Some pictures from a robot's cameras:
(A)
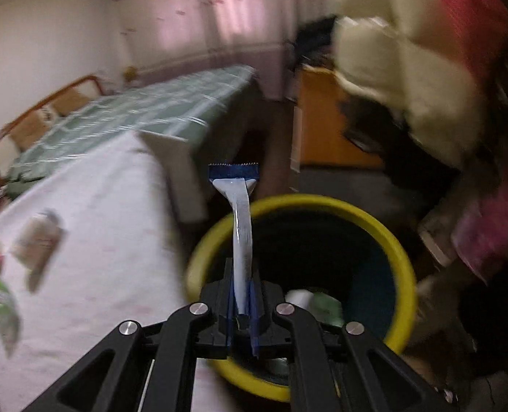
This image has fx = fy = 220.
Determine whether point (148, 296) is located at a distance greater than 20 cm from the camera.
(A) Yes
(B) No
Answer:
(B) No
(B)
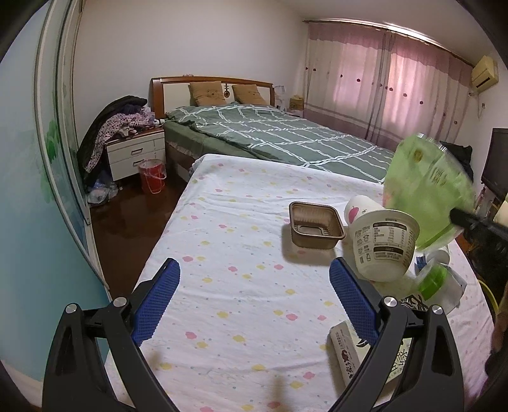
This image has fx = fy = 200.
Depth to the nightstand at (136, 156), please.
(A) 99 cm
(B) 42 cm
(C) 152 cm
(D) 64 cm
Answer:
(C) 152 cm
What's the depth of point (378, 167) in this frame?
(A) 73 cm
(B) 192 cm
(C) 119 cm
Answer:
(C) 119 cm
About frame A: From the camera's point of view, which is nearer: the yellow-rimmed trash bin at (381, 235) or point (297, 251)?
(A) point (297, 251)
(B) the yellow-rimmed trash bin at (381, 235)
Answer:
(B) the yellow-rimmed trash bin at (381, 235)
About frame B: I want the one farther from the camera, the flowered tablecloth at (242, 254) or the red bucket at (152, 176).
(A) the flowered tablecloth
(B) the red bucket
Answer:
(B) the red bucket
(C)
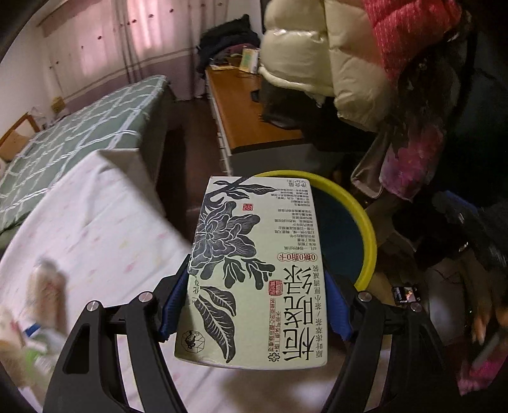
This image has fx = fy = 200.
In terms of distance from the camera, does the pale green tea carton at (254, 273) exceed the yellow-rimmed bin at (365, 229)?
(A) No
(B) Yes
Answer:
(A) No
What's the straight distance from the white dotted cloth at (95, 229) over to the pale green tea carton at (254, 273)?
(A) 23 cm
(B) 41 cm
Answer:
(A) 23 cm
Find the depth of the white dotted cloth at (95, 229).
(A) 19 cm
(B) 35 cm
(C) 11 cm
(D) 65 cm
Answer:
(A) 19 cm
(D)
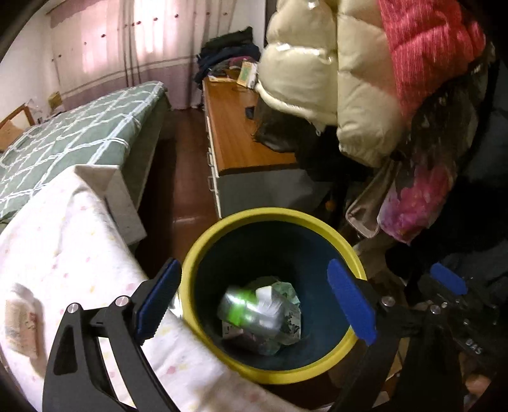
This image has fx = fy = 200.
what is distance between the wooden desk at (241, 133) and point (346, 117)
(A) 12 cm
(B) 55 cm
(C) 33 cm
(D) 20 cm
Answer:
(B) 55 cm
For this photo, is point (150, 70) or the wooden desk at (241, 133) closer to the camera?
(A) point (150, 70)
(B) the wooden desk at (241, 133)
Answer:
(B) the wooden desk at (241, 133)
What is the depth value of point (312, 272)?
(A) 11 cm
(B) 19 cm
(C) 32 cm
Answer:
(C) 32 cm
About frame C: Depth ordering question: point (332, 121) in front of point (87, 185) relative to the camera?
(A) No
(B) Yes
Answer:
(A) No
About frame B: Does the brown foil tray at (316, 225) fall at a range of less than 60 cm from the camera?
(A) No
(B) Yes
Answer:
(B) Yes
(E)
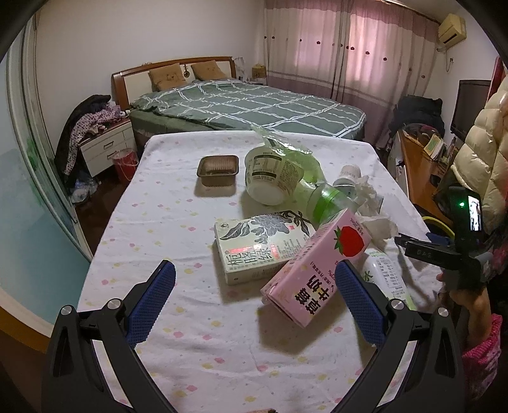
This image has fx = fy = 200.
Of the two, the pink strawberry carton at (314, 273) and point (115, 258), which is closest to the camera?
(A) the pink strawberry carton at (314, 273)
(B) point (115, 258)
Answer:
(A) the pink strawberry carton at (314, 273)
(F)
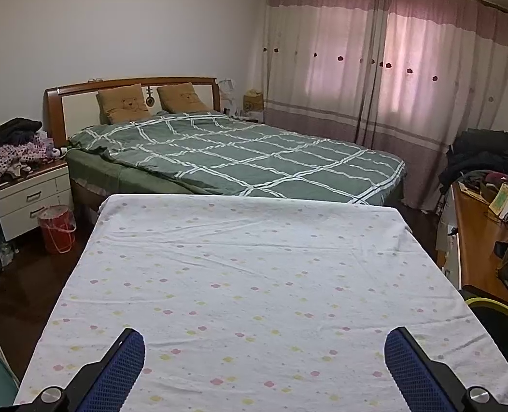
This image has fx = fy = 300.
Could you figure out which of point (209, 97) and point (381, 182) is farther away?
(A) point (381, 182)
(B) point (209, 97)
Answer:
(B) point (209, 97)
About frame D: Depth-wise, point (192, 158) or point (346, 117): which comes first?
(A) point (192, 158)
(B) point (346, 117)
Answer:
(B) point (346, 117)
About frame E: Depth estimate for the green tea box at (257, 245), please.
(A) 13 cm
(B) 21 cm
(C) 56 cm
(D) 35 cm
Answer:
(B) 21 cm
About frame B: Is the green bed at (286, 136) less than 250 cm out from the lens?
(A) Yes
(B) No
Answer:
(A) Yes
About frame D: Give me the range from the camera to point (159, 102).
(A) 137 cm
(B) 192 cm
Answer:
(A) 137 cm
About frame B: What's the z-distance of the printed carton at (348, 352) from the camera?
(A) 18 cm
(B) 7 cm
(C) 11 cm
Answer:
(C) 11 cm
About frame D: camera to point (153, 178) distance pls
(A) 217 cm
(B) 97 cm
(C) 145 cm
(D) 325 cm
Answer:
(C) 145 cm
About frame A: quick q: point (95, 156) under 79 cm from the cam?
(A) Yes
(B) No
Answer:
(A) Yes
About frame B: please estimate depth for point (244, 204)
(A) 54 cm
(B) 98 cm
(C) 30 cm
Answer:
(C) 30 cm
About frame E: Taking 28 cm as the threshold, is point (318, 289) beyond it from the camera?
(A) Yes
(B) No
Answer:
(B) No
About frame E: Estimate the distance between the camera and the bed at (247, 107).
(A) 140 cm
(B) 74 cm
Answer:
(A) 140 cm
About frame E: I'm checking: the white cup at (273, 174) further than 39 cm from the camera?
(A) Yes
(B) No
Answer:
(B) No
